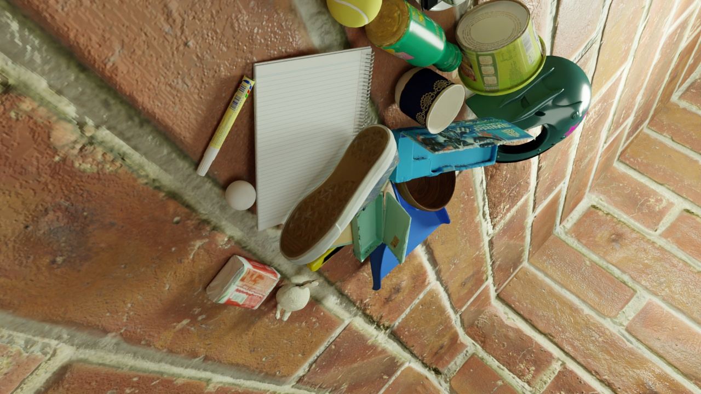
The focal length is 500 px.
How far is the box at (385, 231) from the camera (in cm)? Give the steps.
Edges: (388, 191), (359, 261)
Actual size ≈ 13.7 cm
Size in the image = sqrt((388 - 359)^2 + (261 - 191)^2) = 76 px
Depth = focal length * actual size / size in the image = 500 * 13.7 / 76 = 90.1 cm
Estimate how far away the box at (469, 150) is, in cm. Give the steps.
Edges: (396, 165), (533, 138)
Actual size ≈ 24.0 cm
Size in the image = sqrt((533 - 396)^2 + (165 - 138)^2) = 140 px
Depth = focal length * actual size / size in the image = 500 * 24.0 / 140 = 85.7 cm
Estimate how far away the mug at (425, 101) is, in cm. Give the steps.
Edges: (396, 83), (457, 115)
Actual size ≈ 11.2 cm
Size in the image = sqrt((457 - 396)^2 + (115 - 83)^2) = 69 px
Depth = focal length * actual size / size in the image = 500 * 11.2 / 69 = 81.2 cm
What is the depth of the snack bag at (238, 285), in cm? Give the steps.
Edges: (206, 292), (280, 276)
Actual size ≈ 12.3 cm
Size in the image = sqrt((280 - 206)^2 + (292 - 276)^2) = 76 px
Depth = focal length * actual size / size in the image = 500 * 12.3 / 76 = 80.9 cm
